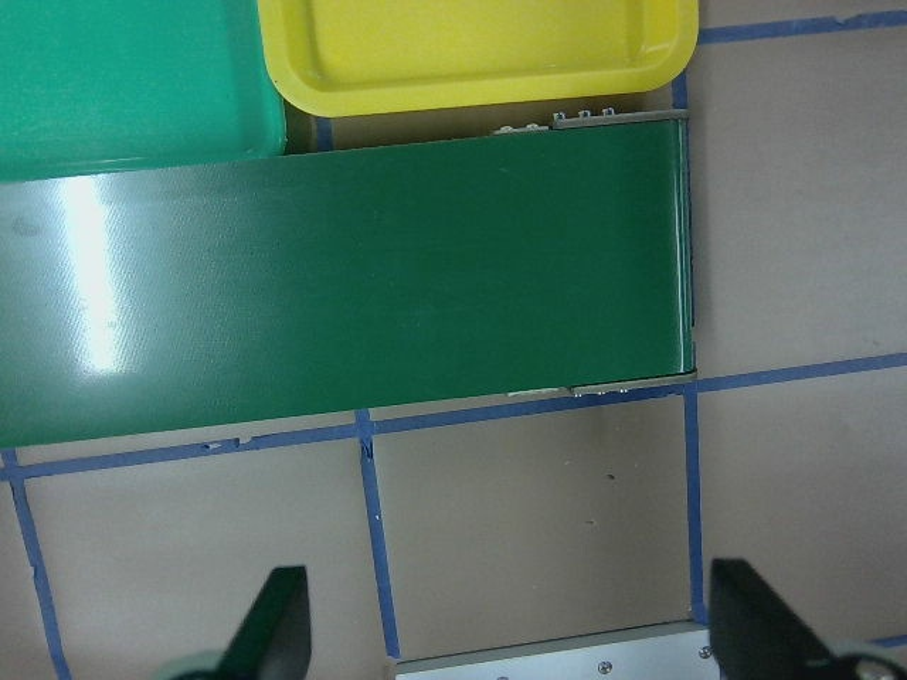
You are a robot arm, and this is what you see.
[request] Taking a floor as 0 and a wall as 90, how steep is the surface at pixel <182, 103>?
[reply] About 0°
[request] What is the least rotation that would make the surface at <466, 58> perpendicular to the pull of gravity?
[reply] About 1°
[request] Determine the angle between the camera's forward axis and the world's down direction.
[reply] About 12°
